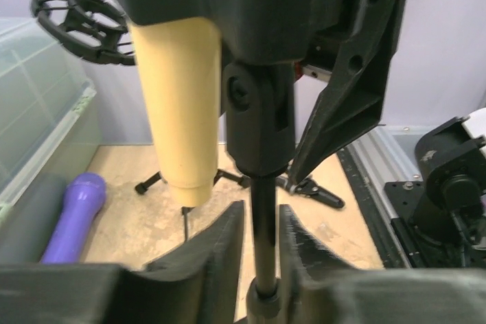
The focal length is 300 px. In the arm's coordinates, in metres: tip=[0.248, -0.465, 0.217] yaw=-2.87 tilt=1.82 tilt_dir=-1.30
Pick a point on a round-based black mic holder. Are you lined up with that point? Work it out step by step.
Round-based black mic holder: at (86, 8)
Spot straight below the gripper: below the image
Offset right in the image ≈ -0.178 m
Offset up in the image ≈ 0.211 m
Image right, in the arm's axes = (cos(yaw), sin(yaw)) = (cos(-2.87), sin(-2.87)) = (-0.963, -0.268)
Image up, in the arm's axes = (-sin(yaw), cos(yaw)) = (0.268, -0.963)
Move = offset right * image right + offset up * image up = -0.178 * (-0.963, -0.268) + 0.211 * (0.268, -0.963) = (0.228, -0.155) m
Goal = tip + move = (0.248, -0.465) + (0.228, -0.155) = (0.476, -0.620) m
Length of the move = sqrt(0.228^2 + (-0.155)^2) = 0.276 m
Lined up (within 0.02 m)? 0.276 >= 0.02, so no
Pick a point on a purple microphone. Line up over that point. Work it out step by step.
Purple microphone: at (84, 197)
Spot straight below the gripper: below the image
Offset right in the image ≈ -0.236 m
Offset up in the image ≈ 0.179 m
Image right, in the arm's axes = (cos(yaw), sin(yaw)) = (cos(-2.87), sin(-2.87)) = (-0.963, -0.268)
Image up, in the arm's axes = (-sin(yaw), cos(yaw)) = (0.268, -0.963)
Move = offset right * image right + offset up * image up = -0.236 * (-0.963, -0.268) + 0.179 * (0.268, -0.963) = (0.275, -0.109) m
Goal = tip + move = (0.248, -0.465) + (0.275, -0.109) = (0.523, -0.574) m
Length of the move = sqrt(0.275^2 + (-0.109)^2) = 0.296 m
Lined up before the move (within 0.02 m)? 0.296 >= 0.02, so no
